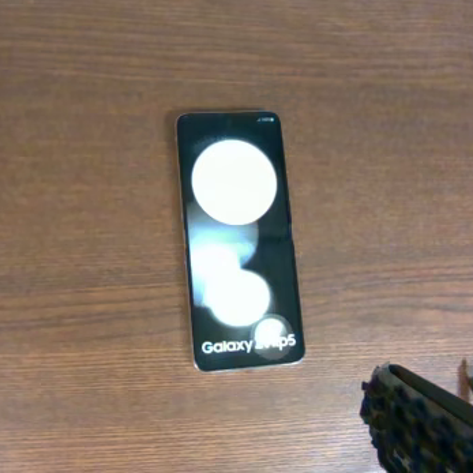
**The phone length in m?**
0.162

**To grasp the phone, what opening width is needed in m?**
0.069

